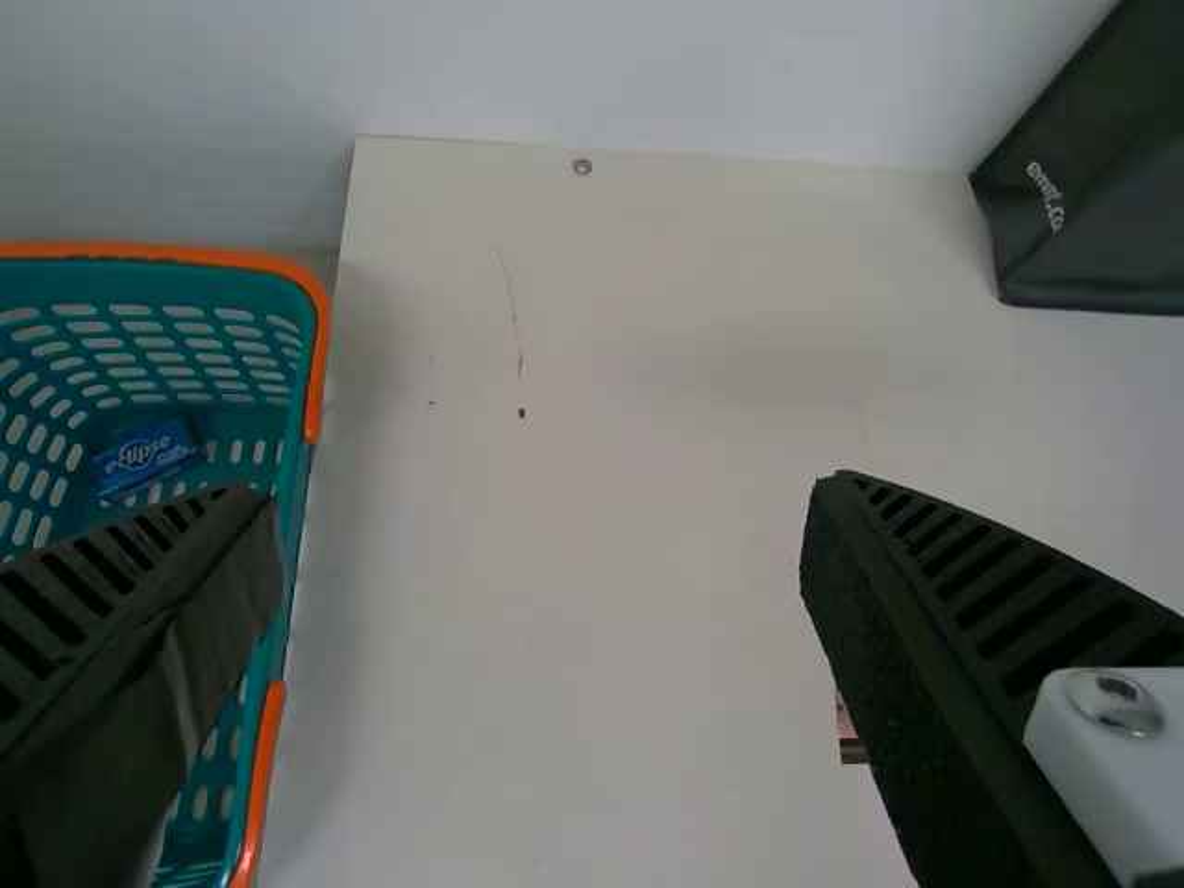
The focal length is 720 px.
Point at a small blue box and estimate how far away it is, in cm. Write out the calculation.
Location: (147, 454)
Edges: (92, 480), (193, 434)
Apparent size = sqrt((193 - 92)**2 + (480 - 434)**2) = 111 px
Actual size ~ 8.0 cm
Depth = focal length * actual size / apparent size = 720 * 8.0 / 111 = 51.9 cm
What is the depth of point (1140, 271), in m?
0.564
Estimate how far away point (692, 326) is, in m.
0.514
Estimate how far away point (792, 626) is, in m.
0.435
